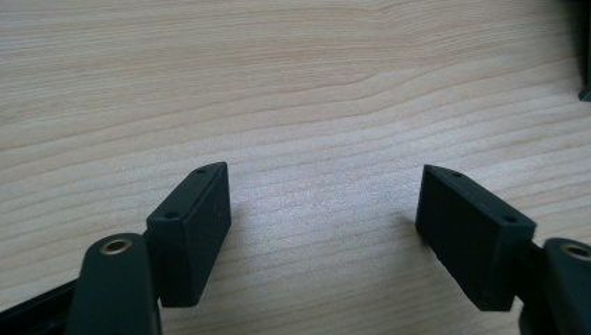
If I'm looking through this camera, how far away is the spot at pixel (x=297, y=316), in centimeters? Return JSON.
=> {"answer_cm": 9.7}
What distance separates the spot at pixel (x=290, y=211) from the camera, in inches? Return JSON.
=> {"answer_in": 4.5}
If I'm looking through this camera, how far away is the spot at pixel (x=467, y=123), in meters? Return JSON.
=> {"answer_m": 0.132}
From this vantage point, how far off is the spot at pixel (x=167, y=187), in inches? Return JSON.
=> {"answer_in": 4.6}
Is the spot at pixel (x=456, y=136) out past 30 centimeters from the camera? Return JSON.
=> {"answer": false}
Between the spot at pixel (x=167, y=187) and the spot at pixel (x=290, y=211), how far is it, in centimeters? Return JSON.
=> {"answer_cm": 4.9}
